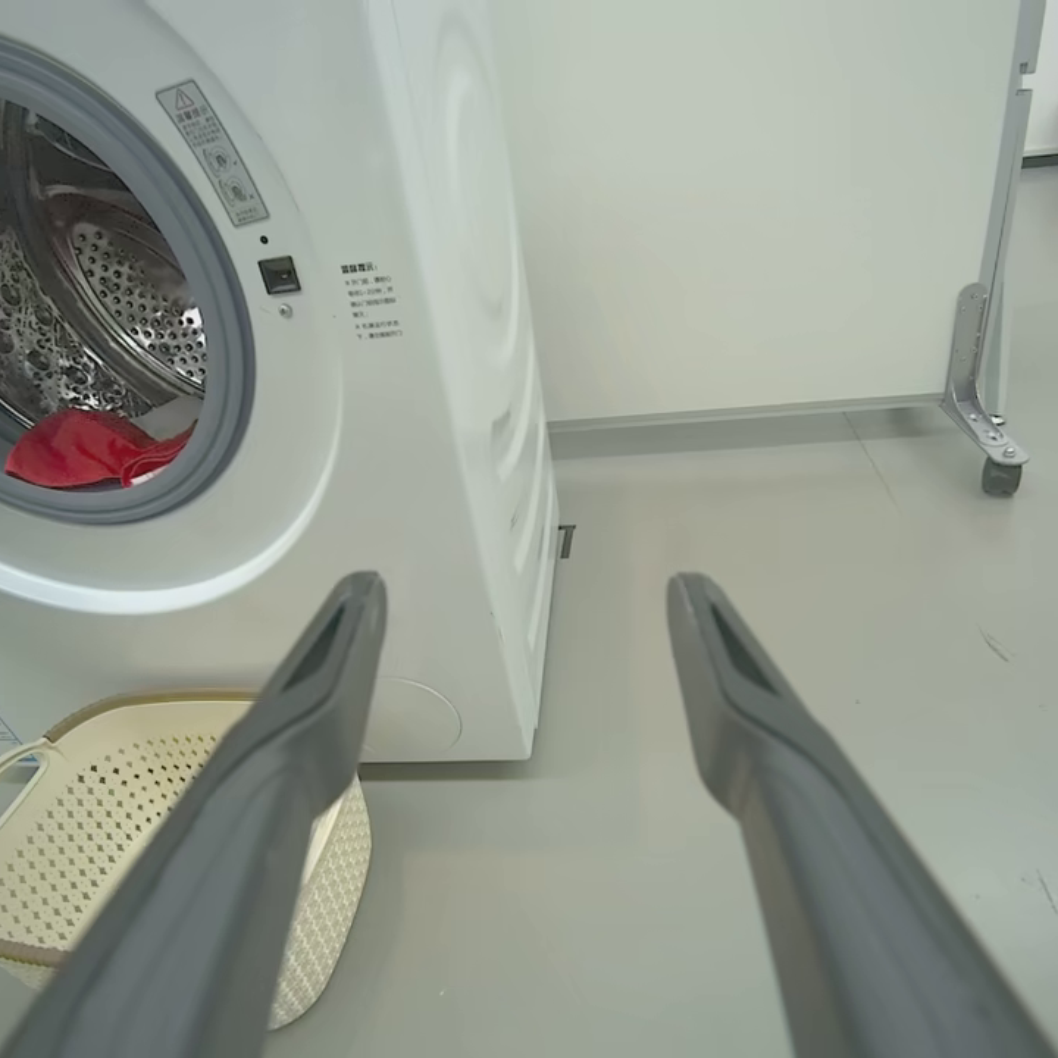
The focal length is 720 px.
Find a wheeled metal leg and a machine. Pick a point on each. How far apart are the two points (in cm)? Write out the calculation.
Wheeled metal leg: pixel (985, 428), depth ~ 93.5 cm
Machine: pixel (285, 210), depth ~ 40.9 cm
Gap across the image ~ 75.6 cm
Depth gap = 93.5 - 40.9 = 52.6 cm
Straight-line distance = sqrt(gap across the image**2 + depth gap**2) = sqrt(75.6**2 + 52.6**2) = 92.1 cm
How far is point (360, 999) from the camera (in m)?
0.510
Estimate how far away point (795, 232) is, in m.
0.891
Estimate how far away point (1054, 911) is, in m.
0.482
